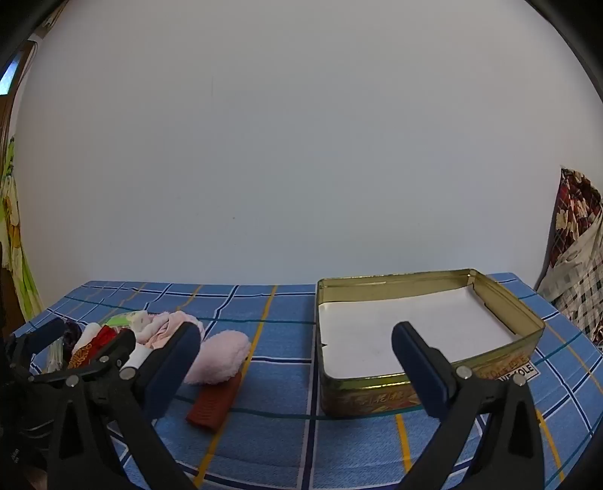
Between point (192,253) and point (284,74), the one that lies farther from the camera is point (192,253).
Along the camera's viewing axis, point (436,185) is 35.0 centimetres out.
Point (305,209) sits 38.6 centimetres from the camera.
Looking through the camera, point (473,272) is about 31.9 centimetres away.
